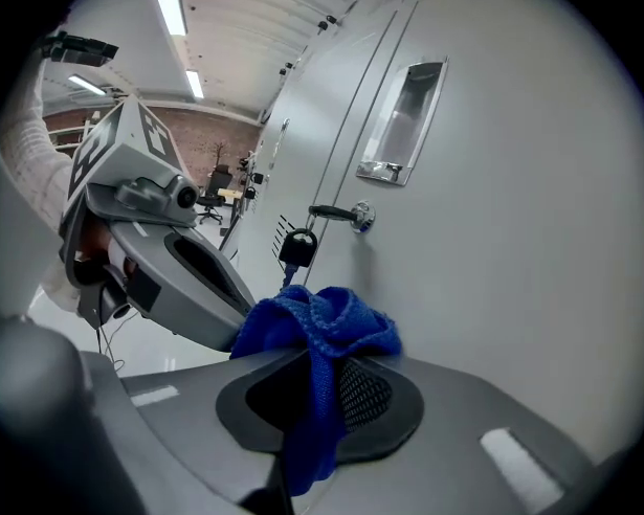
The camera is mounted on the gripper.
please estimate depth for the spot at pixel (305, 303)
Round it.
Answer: 10cm
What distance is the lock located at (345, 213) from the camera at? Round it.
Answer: 9cm
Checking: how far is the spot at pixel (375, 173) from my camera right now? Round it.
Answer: 9cm
